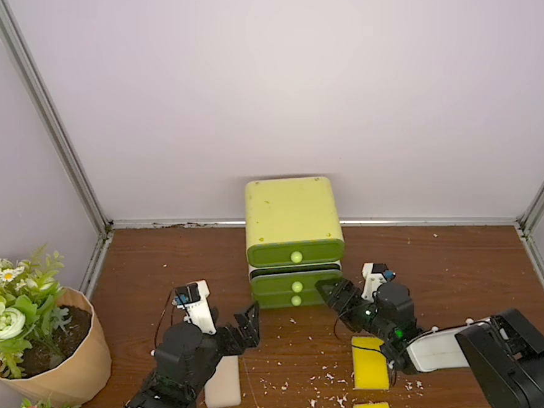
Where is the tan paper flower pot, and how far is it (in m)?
(83, 376), 0.792 m
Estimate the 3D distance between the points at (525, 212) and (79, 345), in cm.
115.8
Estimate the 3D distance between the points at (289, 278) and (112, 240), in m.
0.566
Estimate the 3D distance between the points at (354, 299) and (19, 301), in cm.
58.6
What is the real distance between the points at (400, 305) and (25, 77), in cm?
87.0
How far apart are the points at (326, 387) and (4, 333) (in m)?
0.591
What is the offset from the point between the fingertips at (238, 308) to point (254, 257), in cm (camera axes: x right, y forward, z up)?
2.5, 7.0, 9.6
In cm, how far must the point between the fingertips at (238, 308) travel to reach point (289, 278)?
15.6
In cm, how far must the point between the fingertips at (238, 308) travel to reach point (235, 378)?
18.0
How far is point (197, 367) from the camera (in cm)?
66.2
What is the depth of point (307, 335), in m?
1.010
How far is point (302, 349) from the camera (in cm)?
99.4
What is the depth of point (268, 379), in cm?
94.3
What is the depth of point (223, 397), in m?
0.904
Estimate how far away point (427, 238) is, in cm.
121.9
